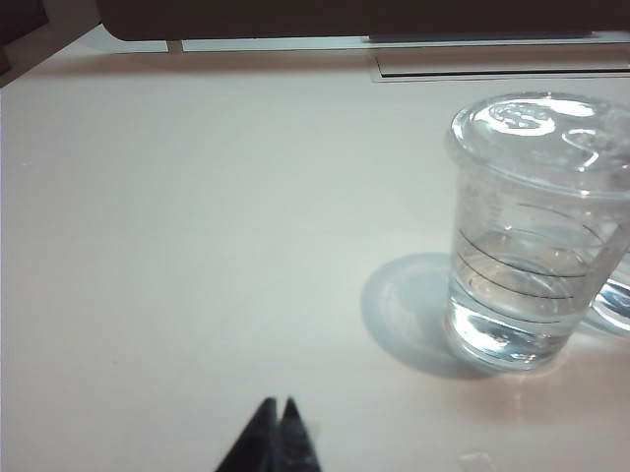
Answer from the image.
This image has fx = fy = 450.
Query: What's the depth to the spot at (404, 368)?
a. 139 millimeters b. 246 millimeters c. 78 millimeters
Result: b. 246 millimeters
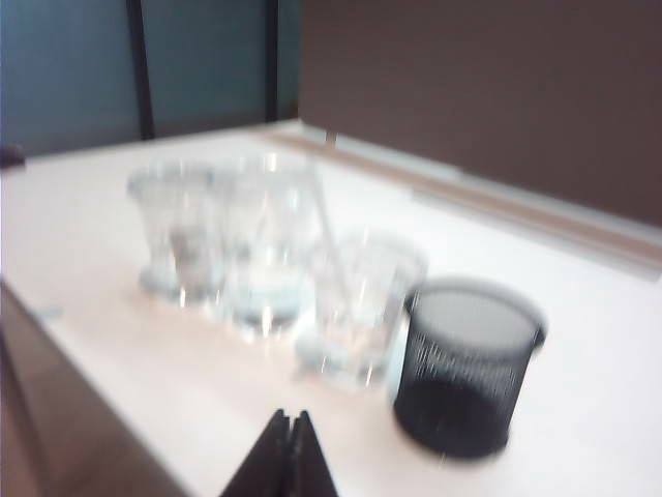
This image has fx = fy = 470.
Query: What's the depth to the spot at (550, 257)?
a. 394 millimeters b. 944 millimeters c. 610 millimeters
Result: c. 610 millimeters
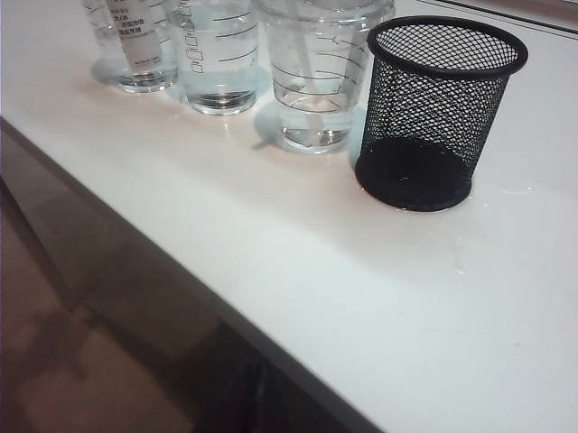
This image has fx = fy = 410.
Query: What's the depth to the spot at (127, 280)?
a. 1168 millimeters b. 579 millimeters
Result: a. 1168 millimeters
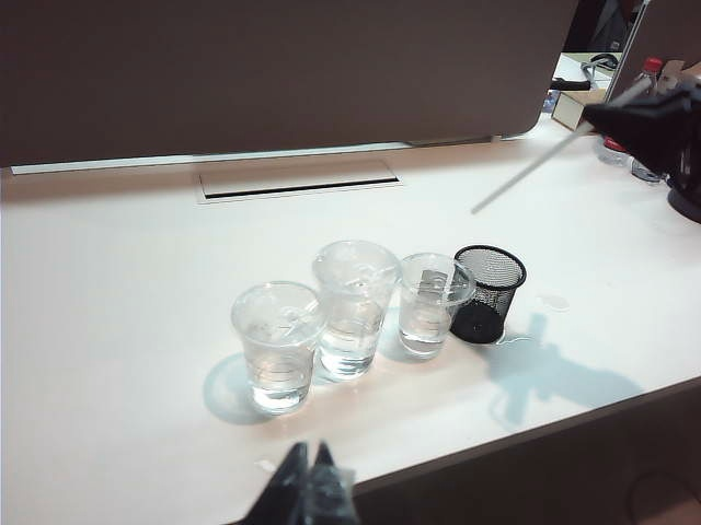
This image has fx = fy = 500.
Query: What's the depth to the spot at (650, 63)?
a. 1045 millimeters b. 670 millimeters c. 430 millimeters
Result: a. 1045 millimeters
